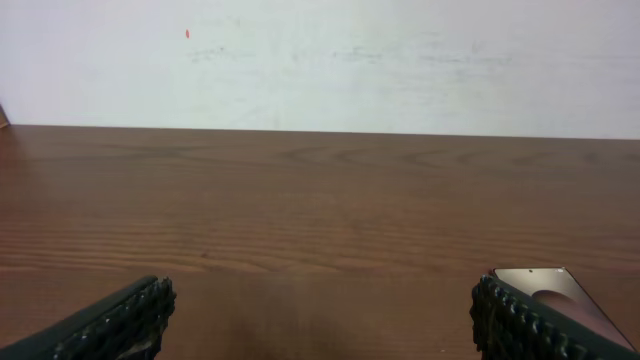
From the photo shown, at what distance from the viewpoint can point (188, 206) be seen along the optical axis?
40.2 centimetres

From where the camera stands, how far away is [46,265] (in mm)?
311

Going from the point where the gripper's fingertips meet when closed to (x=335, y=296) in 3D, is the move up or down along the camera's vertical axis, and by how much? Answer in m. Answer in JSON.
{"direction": "down", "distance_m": 0.072}

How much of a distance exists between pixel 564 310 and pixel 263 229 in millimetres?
299

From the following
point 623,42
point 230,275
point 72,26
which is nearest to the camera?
point 230,275

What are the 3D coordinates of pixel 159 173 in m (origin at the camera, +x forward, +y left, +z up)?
(0.467, 0.236, 0.010)

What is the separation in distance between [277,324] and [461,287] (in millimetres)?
177

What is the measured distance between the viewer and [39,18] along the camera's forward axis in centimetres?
51.0

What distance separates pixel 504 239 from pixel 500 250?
2.2cm

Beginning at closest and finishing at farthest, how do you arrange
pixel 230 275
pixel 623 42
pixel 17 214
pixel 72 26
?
1. pixel 230 275
2. pixel 17 214
3. pixel 72 26
4. pixel 623 42

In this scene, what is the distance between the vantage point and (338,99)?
587 millimetres

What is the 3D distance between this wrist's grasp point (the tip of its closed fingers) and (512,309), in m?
0.051

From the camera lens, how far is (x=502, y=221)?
40.3 cm

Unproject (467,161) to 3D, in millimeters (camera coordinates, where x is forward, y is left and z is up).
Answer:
(540, -241, 32)

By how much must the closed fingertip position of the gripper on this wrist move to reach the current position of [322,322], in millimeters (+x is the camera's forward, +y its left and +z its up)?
(177, -1, -86)

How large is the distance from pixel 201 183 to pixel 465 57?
479 mm

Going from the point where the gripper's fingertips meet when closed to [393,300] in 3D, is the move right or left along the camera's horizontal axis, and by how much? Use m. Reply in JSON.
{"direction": "right", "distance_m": 0.065}

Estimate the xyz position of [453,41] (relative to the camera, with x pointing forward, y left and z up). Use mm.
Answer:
(544, -220, 234)

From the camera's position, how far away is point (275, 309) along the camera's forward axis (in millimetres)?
281

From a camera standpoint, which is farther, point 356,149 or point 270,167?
point 356,149

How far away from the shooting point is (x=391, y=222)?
1.285ft

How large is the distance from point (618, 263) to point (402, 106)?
1.242 ft

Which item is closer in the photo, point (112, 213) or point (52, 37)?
point (112, 213)

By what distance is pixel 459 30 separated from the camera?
0.535 m

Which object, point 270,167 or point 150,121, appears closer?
point 270,167

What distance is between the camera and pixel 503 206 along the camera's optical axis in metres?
0.432

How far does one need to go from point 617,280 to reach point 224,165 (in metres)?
0.493
